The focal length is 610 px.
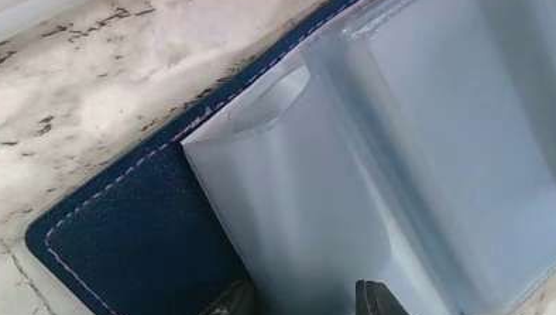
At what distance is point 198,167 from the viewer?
0.14 m

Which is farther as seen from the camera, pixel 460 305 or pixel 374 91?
pixel 460 305

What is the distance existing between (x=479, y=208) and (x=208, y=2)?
0.09 metres

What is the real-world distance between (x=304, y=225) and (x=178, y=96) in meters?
0.04

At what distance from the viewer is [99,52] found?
13.7 centimetres

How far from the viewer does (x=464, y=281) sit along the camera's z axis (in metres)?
0.17

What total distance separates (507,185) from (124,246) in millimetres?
101

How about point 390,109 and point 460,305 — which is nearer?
point 390,109

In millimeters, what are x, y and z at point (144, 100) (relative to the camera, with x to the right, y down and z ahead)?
(-29, -12, 142)

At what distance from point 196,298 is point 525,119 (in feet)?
0.32

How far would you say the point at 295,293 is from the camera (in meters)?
0.15

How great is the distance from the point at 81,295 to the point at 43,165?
1.24 inches

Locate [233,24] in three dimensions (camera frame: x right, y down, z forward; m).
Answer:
(-0.010, -0.030, 0.144)

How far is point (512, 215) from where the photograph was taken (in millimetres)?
164

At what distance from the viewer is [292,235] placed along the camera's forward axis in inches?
5.70

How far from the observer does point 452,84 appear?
0.494 ft

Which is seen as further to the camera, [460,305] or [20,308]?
[460,305]

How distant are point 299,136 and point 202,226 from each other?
3.3 cm

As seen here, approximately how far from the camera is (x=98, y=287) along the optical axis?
14.6cm

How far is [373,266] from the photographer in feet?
0.51

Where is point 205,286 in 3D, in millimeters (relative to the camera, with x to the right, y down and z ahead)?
(-18, 32, 153)
